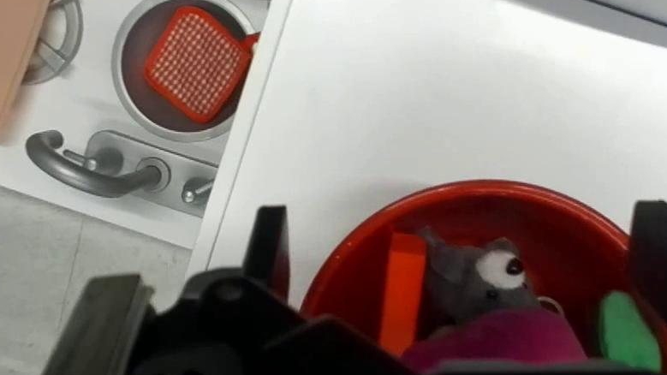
For this image, is the point at (624,38) less than 7 inches away from the camera? -> No.
Find the real distance, not the image one, between the point at (176,98) and the point at (624,38). Use inches. Answer in a sentence. -> The point at (176,98) and the point at (624,38) are 20.6 inches apart.
Distance of the point at (62,276) from the lens, in inches? Tell me briefly. -> The depth of the point at (62,276) is 47.7 inches.
Give me the range from the camera to the point at (176,98). Use inches. Answer in a sentence. -> The camera's distance to the point at (176,98) comes out to 27.9 inches.
